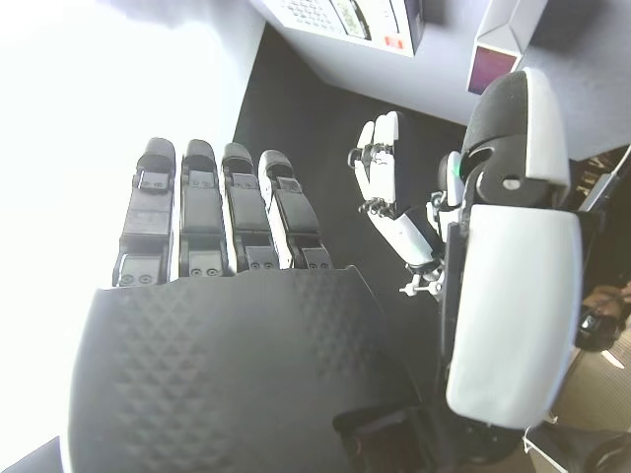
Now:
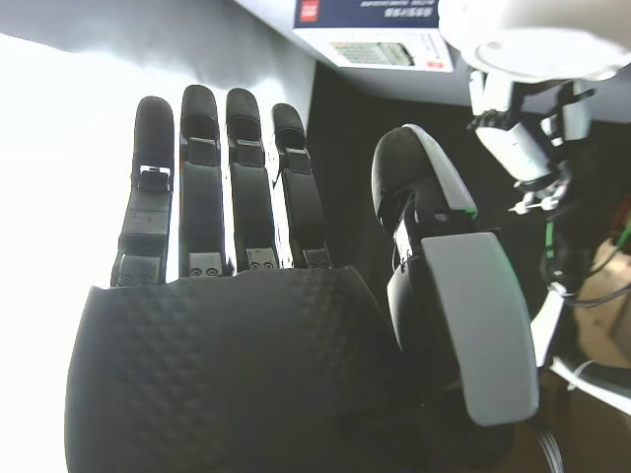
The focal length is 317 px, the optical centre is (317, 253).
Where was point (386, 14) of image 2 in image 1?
out of view
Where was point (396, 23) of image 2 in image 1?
out of view
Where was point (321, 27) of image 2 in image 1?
out of view
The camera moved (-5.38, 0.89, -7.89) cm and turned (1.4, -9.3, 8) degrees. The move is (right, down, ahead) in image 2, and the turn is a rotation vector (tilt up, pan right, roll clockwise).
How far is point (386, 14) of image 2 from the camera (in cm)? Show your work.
In image 1: out of view, so can't triangulate
Depth by eye ≈ 35.5 cm
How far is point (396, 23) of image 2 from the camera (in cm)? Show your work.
In image 1: out of view, so can't triangulate
Depth by eye ≈ 35.2 cm
